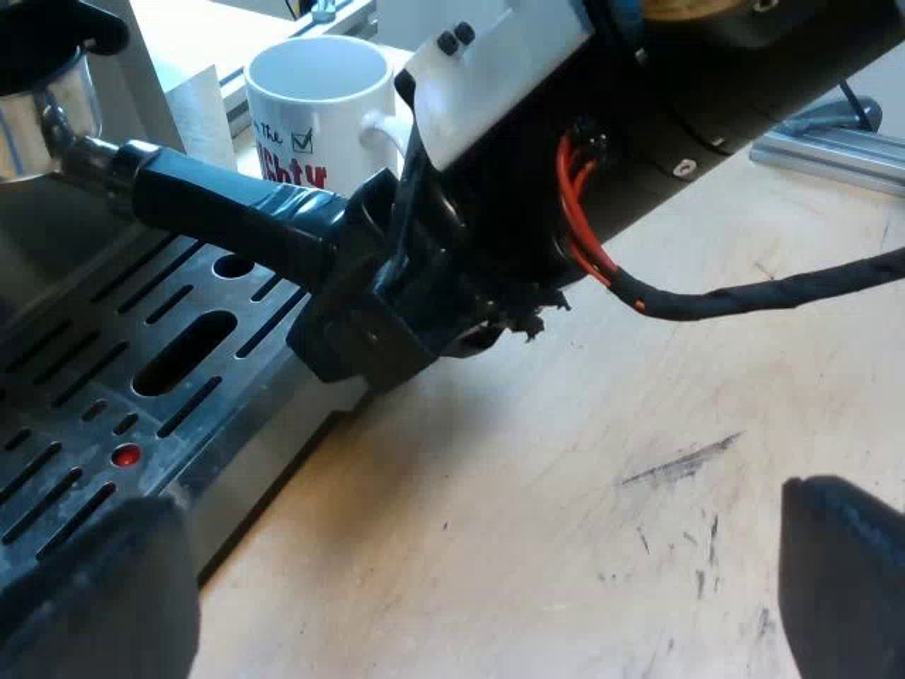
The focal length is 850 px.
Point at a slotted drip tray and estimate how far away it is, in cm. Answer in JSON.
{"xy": [85, 410], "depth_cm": 34.0}
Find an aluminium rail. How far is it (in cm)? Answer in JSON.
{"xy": [835, 142], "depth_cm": 57.2}
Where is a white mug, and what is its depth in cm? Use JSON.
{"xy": [318, 106], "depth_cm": 44.5}
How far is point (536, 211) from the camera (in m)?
0.236
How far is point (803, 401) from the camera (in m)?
0.428
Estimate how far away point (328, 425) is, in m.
0.407
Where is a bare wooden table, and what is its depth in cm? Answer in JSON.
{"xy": [566, 495], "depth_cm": 38.4}
